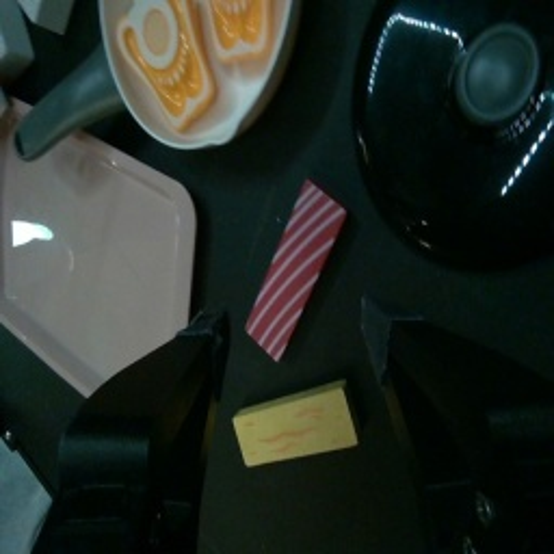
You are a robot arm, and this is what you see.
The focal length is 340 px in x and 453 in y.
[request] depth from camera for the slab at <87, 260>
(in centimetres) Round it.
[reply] 26 centimetres
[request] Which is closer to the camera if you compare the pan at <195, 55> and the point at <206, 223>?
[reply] the pan at <195, 55>
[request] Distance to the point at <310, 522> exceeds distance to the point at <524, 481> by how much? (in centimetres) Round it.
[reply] 13 centimetres
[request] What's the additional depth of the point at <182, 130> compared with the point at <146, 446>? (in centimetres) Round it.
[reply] 11 centimetres
